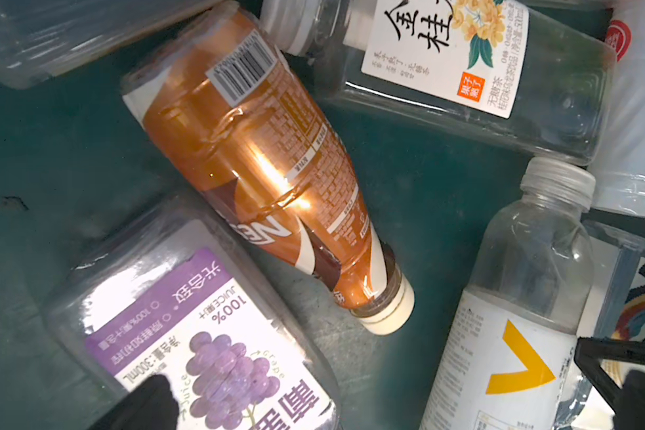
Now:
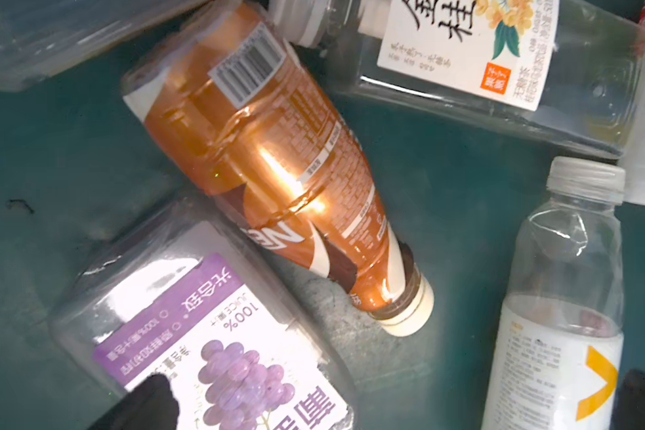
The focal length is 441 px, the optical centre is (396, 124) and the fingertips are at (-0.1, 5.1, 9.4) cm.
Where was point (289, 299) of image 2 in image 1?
[275, 296]
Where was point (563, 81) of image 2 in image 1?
[535, 92]
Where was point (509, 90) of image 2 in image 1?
[483, 98]
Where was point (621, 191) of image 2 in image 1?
[589, 196]
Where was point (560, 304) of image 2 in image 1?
[531, 299]
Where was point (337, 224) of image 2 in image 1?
[322, 219]
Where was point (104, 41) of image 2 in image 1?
[107, 44]
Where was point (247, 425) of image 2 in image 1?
[233, 418]
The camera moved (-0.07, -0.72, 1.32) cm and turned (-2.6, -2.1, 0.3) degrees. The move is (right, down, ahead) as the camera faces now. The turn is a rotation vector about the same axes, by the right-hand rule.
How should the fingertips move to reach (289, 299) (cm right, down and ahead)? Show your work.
Match in image 1: (275, 296)
Lens distortion: small
Without the rotation = (275, 296) rotated by (2.6, 2.1, -0.3) degrees = (295, 272)
Parallax in y = 272 − 299 = -27 px
Pixels from centre = 272 − 124 = 148 px
Depth = (focal length × move down − pixels from centre × move ahead) / parallax = (441 × (-0.72) − 148 × 1.32) / (-27) = (-317.52 − 195.36) / (-27) = -512.88 / (-27) = 19.0 cm
Right of the camera ≈ -4.6 cm
Down from the camera ≈ 7.0 cm
From the fingertips = (right, down, depth) − fingertips = (-4.6, 7.0, 19.0) − (-0.1, 5.1, 9.4) = (-4.5, 1.9, 9.6) cm
Would closing now pinch that exact spot? no
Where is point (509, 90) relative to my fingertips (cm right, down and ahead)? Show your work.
Match in image 1: (483, 98)
Lens distortion: small
Without the rotation = (483, 98) rotated by (2.6, 2.1, -0.3) degrees = (500, 77)
Parallax in y = 77 − 90 = -13 px
Pixels from centre = 77 − 124 = -47 px
Depth = (focal length × move down − pixels from centre × move ahead) / parallax = (441 × (-0.72) − (-47) × 1.32) / (-13) = (-317.52 − (-62.04)) / (-13) = -255.48 / (-13) = 19.7 cm
Right of the camera = (x − centre x) × depth / focal length = (509 − 396) × 19.7 / 441 = 5.0 cm
Down from the camera = (y − centre y) × depth / focal length = (90 − 124) × 19.7 / 441 = -1.5 cm
From the fingertips = (right, down, depth) − fingertips = (5.0, -1.5, 19.7) − (-0.1, 5.1, 9.4) = (5.1, -6.6, 10.3) cm
Would closing now pinch that exact spot? no
